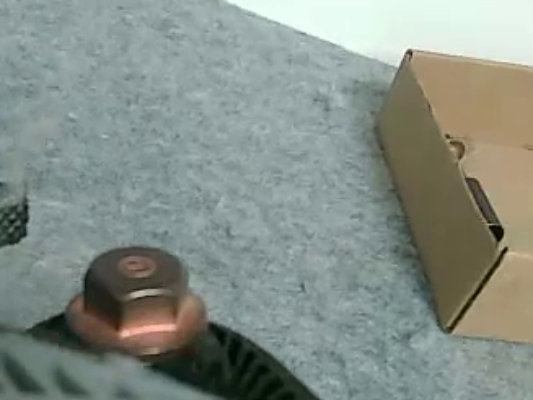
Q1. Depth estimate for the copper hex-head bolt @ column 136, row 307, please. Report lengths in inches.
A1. 4 inches

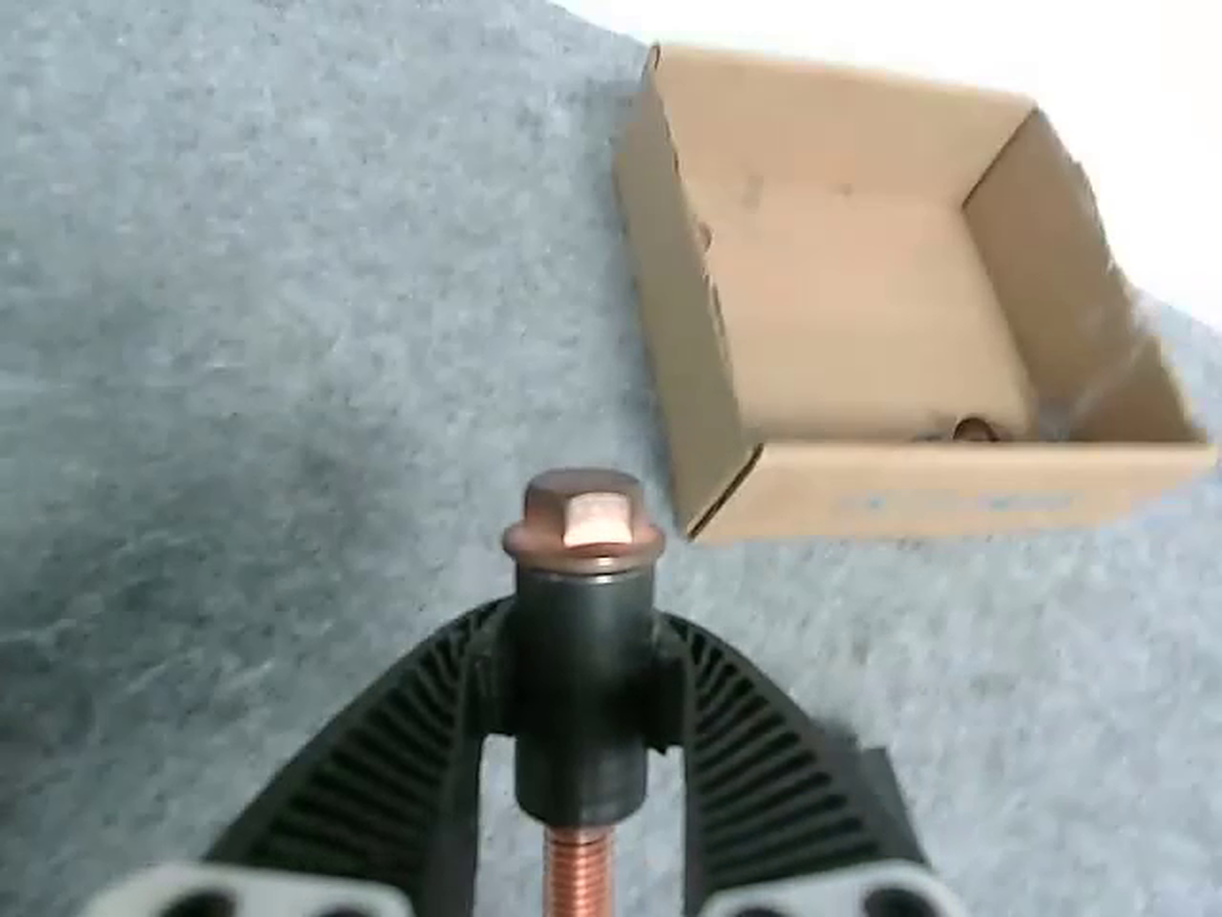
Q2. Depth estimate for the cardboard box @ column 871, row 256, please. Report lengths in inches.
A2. 13 inches

